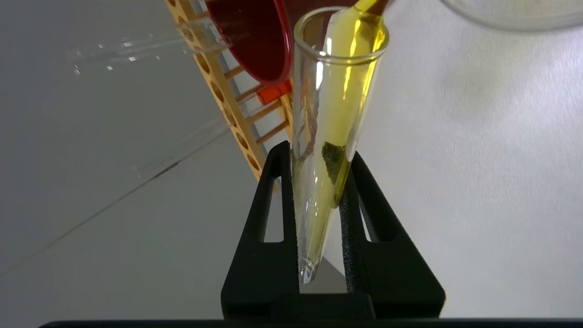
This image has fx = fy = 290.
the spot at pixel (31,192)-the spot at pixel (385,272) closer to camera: the spot at pixel (385,272)
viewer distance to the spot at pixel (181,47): 17.9 inches
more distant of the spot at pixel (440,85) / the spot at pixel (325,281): the spot at pixel (325,281)
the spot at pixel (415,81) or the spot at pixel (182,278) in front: the spot at pixel (415,81)
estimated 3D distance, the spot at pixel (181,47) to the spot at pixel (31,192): 12.0 inches
